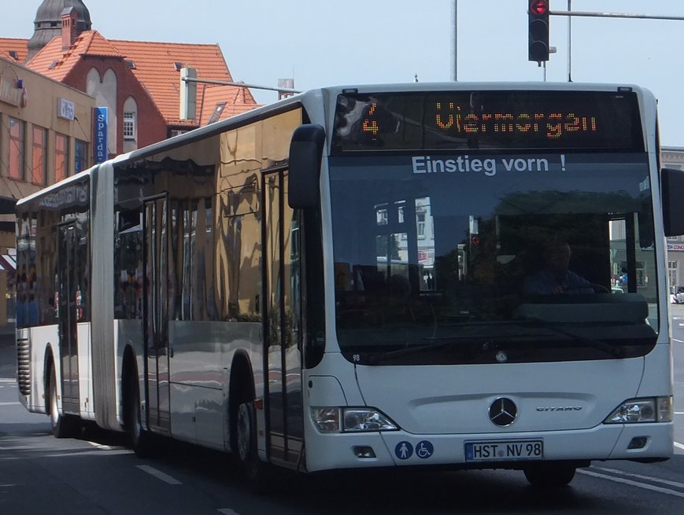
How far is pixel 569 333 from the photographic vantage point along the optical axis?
441 inches

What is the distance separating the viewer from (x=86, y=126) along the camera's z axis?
76.0 m

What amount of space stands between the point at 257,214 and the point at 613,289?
2793 mm

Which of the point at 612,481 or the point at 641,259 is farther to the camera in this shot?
the point at 612,481

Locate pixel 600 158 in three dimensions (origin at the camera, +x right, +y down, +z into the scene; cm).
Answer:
(176, -68, 1146)

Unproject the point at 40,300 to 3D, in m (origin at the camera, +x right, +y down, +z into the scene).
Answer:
(-3.81, 0.55, 21.50)

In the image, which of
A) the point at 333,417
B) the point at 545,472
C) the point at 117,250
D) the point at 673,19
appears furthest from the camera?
the point at 673,19

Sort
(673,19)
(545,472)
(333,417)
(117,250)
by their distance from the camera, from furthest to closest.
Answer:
(673,19)
(117,250)
(545,472)
(333,417)

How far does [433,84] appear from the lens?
1153 centimetres

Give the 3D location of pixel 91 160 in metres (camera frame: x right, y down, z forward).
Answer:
(-11.29, -4.41, 76.56)

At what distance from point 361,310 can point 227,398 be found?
2.59m

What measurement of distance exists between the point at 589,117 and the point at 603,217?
722 millimetres

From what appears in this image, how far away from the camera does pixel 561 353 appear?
441 inches

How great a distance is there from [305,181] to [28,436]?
11467 mm

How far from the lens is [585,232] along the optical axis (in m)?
11.3

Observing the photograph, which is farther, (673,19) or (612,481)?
(673,19)

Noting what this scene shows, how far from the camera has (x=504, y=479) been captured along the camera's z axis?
14239mm

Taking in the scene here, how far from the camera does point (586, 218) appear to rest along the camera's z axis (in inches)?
446

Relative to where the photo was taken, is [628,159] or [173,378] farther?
[173,378]

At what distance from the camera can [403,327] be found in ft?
36.2

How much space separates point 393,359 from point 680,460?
22.1 feet

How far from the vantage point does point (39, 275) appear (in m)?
21.5

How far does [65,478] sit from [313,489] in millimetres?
2654
